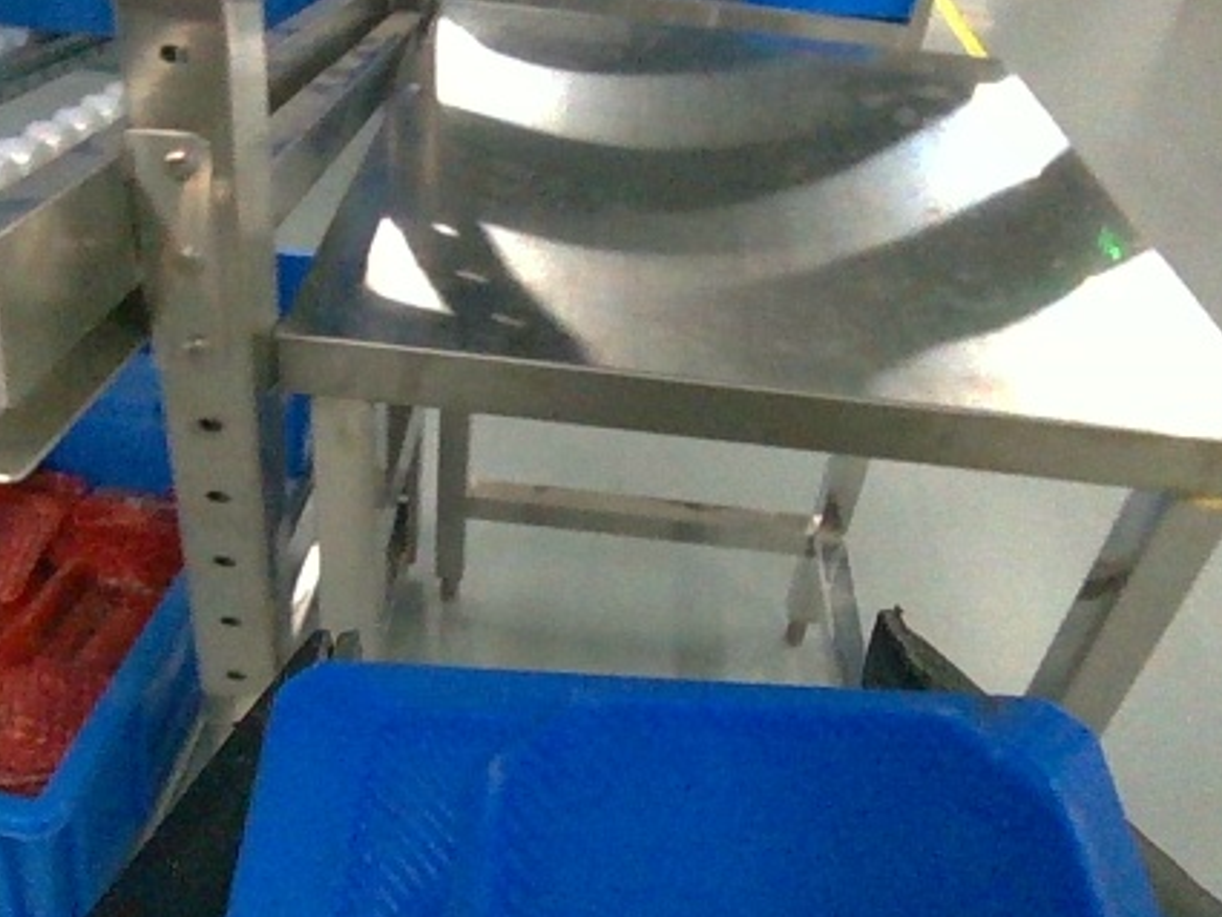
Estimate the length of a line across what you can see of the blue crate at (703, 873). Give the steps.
Physical size ≈ 4.9 cm
Edge pixels: (237, 873), (1142, 873)
Size in pixels = 1142 − 237 = 905 px
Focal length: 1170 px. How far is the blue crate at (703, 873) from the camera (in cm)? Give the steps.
Distance from the camera = focal length × physical size / size in pixels = 1170 × 4.9 / 905 = 6.3 cm
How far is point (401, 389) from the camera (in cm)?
62.4
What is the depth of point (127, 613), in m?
0.98
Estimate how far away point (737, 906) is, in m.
0.06
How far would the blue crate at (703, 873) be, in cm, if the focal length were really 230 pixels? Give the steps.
Distance from the camera = focal length × physical size / size in pixels = 230 × 4.9 / 905 = 1.2 cm
